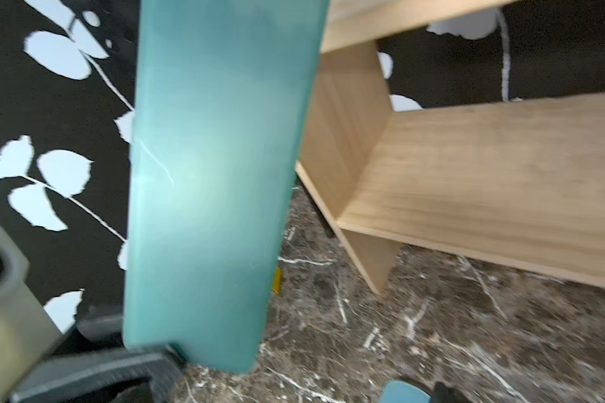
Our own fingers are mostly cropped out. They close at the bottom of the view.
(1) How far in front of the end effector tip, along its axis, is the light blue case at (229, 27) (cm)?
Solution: Estimated 6.4 cm.
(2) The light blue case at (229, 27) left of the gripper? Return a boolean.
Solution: True
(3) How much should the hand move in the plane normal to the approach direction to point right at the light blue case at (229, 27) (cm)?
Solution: Go 2.2 cm to the left and 10.4 cm up.
